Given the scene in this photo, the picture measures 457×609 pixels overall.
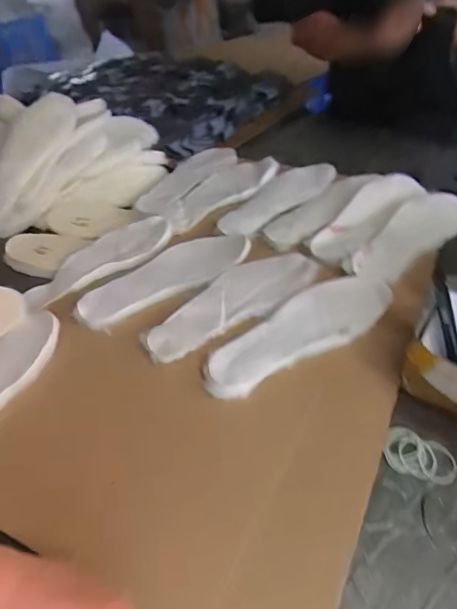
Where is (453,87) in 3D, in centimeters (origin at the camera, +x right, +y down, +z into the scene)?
(50.4, -48.6, 97.7)

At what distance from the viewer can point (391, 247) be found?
2.227ft

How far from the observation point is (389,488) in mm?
456

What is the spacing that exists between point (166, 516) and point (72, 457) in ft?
0.405

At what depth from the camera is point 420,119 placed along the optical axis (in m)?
1.055

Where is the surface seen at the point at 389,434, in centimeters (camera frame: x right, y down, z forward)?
(18.2, 14.8, 49.5)

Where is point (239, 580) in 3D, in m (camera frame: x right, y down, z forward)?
(0.010, 0.254, 0.402)

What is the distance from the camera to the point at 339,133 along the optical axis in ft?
3.495

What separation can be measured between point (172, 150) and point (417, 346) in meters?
0.747

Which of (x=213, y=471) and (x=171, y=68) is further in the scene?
(x=171, y=68)

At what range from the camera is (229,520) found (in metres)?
0.446

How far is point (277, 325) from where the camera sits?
58.5 cm

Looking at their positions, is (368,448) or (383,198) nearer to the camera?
(368,448)

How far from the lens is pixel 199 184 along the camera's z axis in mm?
857

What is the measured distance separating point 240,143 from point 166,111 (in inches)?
8.37

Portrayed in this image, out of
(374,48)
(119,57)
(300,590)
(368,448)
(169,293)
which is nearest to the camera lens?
(300,590)

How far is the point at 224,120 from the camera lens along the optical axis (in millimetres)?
1065

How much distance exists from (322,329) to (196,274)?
205 millimetres

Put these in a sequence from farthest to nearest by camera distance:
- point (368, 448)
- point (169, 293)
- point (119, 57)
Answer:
1. point (119, 57)
2. point (169, 293)
3. point (368, 448)

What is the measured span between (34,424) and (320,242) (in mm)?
482

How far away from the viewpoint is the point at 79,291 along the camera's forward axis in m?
0.662

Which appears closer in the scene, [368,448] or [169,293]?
[368,448]

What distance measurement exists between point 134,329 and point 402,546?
403 mm
